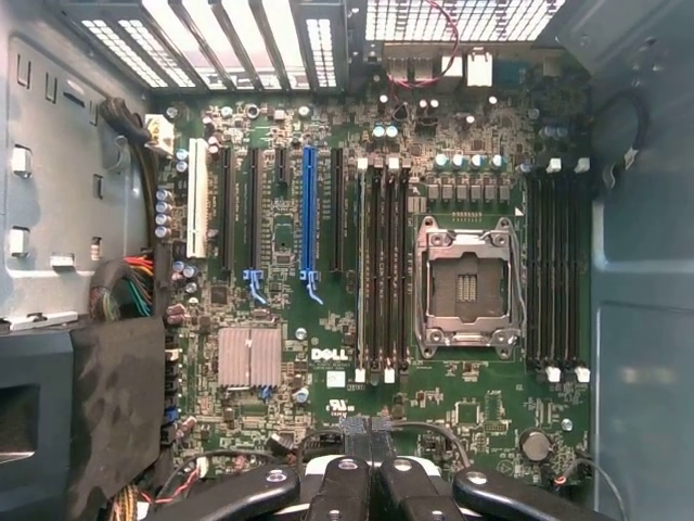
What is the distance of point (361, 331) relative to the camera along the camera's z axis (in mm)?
313

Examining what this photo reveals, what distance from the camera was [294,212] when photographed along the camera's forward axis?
0.32m

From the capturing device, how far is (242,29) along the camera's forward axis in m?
0.24

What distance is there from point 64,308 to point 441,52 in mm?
288

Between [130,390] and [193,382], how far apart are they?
2.77 inches

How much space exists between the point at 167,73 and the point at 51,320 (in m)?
0.18

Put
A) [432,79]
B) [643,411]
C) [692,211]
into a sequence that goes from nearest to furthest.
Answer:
[692,211]
[643,411]
[432,79]

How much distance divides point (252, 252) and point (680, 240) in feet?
0.87

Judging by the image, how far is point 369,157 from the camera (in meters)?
0.32

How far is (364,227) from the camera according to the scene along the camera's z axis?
12.54 inches

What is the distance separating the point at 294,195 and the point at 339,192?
0.04 meters

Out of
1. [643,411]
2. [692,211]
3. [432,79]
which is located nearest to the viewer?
[692,211]

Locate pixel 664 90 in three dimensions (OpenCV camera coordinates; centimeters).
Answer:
(18.4, -10.1, 24.4)

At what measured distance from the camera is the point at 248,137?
324mm

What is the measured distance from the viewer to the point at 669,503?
9.31 inches

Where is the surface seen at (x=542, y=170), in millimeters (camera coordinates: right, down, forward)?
(142, -68, 306)

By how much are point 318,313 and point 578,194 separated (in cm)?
21.3

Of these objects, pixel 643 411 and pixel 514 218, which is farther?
pixel 514 218

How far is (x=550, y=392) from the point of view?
315 millimetres

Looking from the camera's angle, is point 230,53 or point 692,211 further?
point 230,53

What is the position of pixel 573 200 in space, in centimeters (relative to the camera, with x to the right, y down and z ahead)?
(16.9, -4.9, 31.5)

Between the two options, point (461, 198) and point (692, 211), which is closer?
point (692, 211)

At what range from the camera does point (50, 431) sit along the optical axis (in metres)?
0.20
